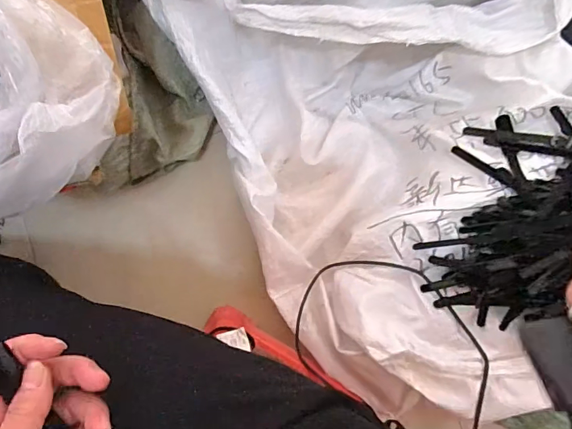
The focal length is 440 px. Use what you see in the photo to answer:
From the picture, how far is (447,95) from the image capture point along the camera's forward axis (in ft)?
2.312

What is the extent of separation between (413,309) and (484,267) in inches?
3.83

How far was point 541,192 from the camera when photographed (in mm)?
580

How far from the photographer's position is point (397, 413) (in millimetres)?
596

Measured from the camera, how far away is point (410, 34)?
2.042 ft

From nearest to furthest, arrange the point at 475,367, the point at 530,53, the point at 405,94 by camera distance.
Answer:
the point at 475,367 → the point at 530,53 → the point at 405,94

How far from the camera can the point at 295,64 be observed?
2.423ft

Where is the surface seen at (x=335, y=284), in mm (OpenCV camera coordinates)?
(67, 104, 659)

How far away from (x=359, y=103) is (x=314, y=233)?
0.211 metres

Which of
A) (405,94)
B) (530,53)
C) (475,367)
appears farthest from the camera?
(405,94)

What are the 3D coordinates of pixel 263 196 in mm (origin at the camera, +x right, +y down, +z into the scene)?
(-38, -24, 668)

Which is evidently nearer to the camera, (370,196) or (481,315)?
(481,315)

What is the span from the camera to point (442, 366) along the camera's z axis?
22.11 inches

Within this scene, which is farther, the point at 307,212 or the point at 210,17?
the point at 307,212

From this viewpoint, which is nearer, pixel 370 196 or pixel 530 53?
pixel 530 53

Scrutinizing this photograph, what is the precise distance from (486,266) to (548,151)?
0.161 metres

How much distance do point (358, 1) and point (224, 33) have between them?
19.0cm

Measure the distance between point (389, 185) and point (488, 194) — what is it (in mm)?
159

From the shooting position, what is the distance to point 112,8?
699 mm

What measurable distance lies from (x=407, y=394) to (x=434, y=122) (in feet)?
1.238

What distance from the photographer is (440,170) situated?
65.1cm

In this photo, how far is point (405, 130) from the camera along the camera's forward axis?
2.335ft

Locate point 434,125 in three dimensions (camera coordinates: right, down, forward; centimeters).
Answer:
(20.0, -12.1, 68.5)
